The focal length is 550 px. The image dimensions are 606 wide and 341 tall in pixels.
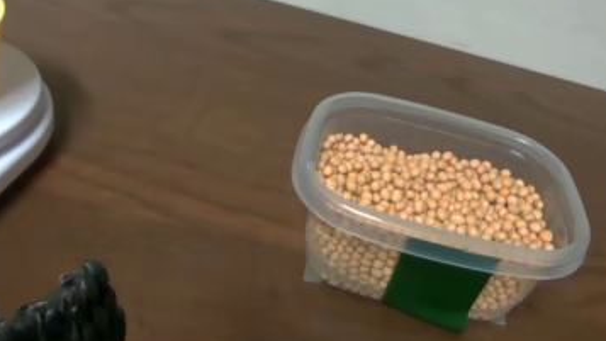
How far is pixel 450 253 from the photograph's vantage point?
253mm

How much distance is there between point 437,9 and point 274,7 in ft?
0.582

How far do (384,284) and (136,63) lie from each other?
0.279 meters

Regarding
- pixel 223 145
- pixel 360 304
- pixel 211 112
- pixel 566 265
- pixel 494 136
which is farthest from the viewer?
pixel 211 112

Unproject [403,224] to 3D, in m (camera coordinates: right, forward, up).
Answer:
(0.047, 0.255, -0.025)

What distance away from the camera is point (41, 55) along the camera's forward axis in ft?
1.451

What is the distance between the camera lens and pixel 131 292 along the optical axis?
293mm

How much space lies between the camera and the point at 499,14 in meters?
0.573

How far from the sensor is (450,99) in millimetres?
500

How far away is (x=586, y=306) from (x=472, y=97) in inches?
9.63

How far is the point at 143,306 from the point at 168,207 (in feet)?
0.224

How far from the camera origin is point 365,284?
0.300 meters

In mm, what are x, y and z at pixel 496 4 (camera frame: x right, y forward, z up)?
(211, 566, 181)

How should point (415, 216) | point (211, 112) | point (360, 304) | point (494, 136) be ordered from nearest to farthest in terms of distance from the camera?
1. point (415, 216)
2. point (360, 304)
3. point (494, 136)
4. point (211, 112)

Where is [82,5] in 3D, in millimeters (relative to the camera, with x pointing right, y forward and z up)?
(-195, 513, 148)

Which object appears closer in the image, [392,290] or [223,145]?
[392,290]

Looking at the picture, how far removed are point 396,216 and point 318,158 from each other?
0.056 m

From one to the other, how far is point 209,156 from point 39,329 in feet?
0.975

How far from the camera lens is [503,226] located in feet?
0.970

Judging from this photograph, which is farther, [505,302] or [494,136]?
[494,136]

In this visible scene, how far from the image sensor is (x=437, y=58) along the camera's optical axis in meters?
0.566

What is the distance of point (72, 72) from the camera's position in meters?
0.431

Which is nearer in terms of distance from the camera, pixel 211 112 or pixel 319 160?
pixel 319 160
